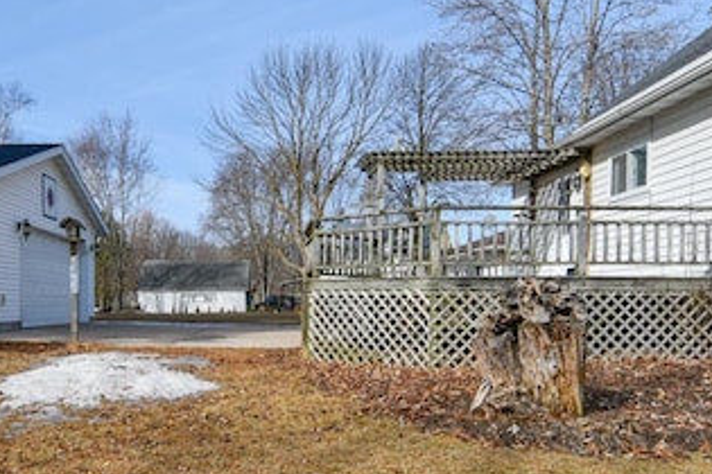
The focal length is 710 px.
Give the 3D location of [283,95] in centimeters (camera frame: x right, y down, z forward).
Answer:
(-338, -617, 3265)

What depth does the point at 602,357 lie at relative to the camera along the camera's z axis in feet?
29.9

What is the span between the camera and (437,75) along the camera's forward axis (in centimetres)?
3111

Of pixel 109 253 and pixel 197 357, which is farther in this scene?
pixel 109 253

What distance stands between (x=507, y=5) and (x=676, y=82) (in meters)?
14.2

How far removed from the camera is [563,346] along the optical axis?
5.92 m

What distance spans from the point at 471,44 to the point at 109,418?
806 inches

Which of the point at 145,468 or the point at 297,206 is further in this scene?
the point at 297,206

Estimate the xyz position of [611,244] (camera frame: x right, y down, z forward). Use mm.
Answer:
(4309, 218, 13222)

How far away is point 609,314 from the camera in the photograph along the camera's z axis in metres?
9.28

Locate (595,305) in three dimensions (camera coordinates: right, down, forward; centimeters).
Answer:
(288, 90, 927)

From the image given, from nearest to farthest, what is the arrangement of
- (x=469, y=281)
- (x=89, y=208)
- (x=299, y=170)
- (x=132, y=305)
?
1. (x=469, y=281)
2. (x=89, y=208)
3. (x=299, y=170)
4. (x=132, y=305)

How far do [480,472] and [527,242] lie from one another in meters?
5.42

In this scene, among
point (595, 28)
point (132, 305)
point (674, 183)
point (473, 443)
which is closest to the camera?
point (473, 443)

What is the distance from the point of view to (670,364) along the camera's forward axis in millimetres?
8571

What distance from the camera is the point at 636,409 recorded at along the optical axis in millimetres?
6214

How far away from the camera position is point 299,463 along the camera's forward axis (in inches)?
183

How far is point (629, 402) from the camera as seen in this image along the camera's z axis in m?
6.45

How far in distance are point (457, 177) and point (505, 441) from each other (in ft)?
43.1

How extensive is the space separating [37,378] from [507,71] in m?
19.7

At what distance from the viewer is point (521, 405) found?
597 cm

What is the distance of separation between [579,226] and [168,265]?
52.3 m

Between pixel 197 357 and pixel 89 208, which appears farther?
pixel 89 208
